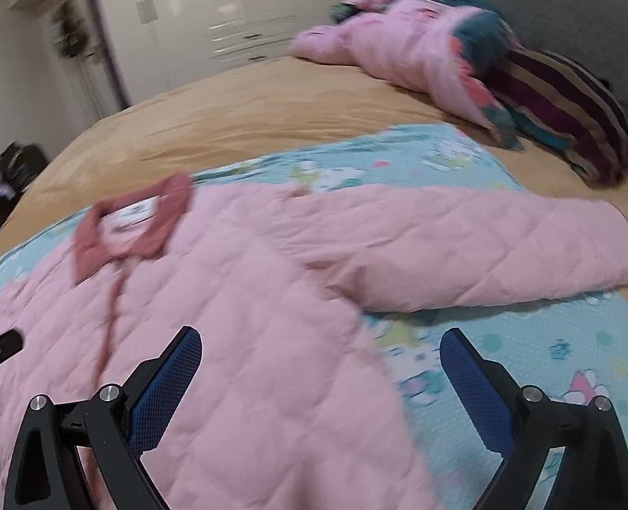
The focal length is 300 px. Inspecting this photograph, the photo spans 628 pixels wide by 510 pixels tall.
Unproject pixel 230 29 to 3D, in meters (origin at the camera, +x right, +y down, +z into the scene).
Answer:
(-0.648, -1.701, 1.686)

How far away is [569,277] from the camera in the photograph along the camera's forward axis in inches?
8.72

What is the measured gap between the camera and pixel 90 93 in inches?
72.95

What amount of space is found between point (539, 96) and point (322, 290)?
544 millimetres

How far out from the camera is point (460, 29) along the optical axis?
36.0 centimetres

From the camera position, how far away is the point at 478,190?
0.32 metres

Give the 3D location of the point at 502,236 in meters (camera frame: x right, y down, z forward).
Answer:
(0.192, -0.018, 0.255)

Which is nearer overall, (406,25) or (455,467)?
(455,467)

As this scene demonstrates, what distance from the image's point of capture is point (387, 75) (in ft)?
2.22

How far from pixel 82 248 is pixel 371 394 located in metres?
0.42

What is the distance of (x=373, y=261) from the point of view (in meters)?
0.25

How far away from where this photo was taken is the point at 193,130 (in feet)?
2.14

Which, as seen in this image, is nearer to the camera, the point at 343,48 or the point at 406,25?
the point at 406,25

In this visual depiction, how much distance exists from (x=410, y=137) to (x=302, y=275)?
346 millimetres

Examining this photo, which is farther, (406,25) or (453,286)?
(406,25)

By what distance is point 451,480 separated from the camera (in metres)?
0.14

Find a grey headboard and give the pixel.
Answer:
(587, 25)

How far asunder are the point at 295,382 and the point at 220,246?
171mm
